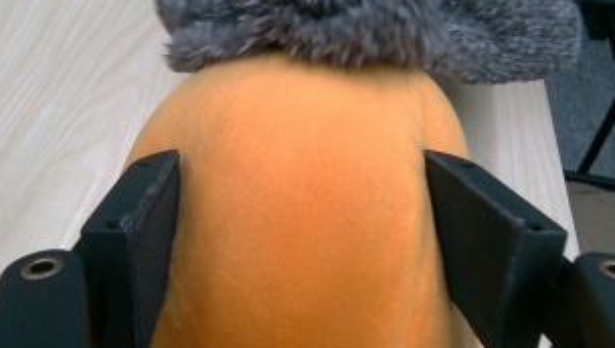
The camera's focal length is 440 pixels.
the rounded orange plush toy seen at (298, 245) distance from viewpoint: 8 cm
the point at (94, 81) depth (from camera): 25 cm
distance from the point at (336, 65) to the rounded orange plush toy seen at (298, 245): 4 cm
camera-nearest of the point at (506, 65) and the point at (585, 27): the point at (506, 65)
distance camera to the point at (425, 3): 10 cm
